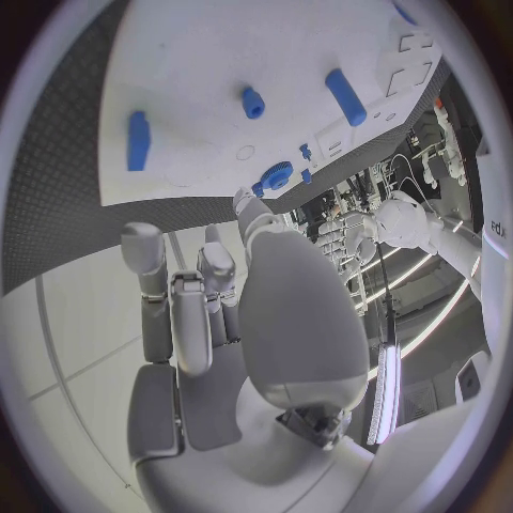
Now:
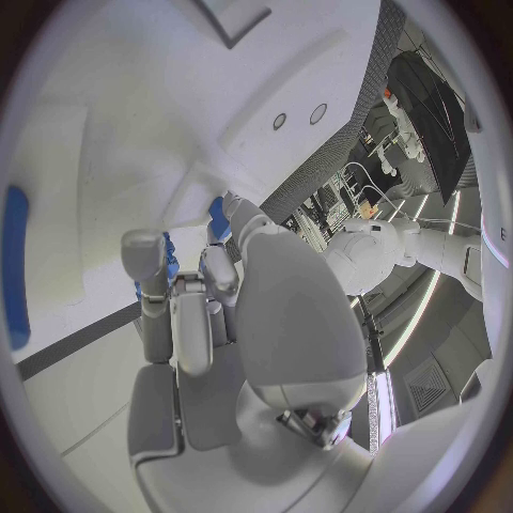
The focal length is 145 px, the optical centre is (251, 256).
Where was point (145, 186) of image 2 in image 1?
[329, 115]
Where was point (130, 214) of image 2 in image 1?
[314, 122]
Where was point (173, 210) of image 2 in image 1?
[321, 134]
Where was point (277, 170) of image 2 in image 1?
[359, 139]
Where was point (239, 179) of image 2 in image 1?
[347, 135]
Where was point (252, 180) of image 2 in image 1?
[350, 138]
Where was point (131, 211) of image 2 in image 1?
[316, 121]
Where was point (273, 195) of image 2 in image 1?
[345, 156]
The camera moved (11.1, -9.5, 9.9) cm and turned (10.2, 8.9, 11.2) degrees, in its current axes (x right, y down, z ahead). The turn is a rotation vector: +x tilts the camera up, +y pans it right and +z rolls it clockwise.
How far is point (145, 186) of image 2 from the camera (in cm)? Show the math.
In image 1: (329, 115)
Lens distortion: too large to triangulate
Depth by eye ≈ 7.1 cm
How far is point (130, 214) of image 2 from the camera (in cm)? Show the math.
In image 1: (314, 122)
Lens distortion: too large to triangulate
Depth by eye ≈ 7.6 cm
